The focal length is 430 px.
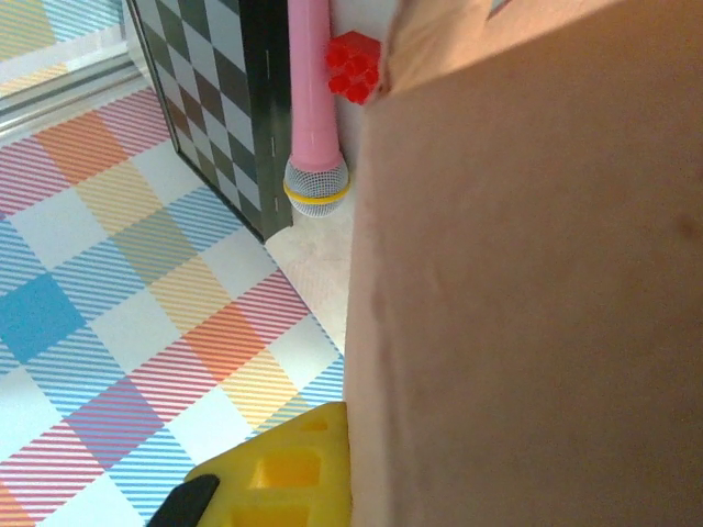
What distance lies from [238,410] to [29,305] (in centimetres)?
31.2

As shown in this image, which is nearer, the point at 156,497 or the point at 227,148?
the point at 227,148

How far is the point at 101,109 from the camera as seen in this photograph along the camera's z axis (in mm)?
636

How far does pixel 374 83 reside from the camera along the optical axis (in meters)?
0.236

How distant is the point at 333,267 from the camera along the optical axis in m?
0.483

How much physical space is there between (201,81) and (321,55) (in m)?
0.148

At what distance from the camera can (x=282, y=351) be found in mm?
671

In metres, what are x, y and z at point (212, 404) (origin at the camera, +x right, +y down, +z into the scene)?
(-0.193, 0.201, 0.620)

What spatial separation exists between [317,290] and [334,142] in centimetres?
28.5

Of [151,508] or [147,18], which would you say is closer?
[147,18]

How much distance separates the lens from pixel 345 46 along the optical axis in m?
0.244

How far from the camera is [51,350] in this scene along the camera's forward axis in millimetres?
560

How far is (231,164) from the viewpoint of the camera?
1.374ft

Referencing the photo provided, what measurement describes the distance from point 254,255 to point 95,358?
26.2cm

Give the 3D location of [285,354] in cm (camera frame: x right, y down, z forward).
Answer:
(-9.6, 13.9, 67.2)

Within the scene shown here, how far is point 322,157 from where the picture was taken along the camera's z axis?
308 mm

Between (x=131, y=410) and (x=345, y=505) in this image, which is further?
(x=131, y=410)
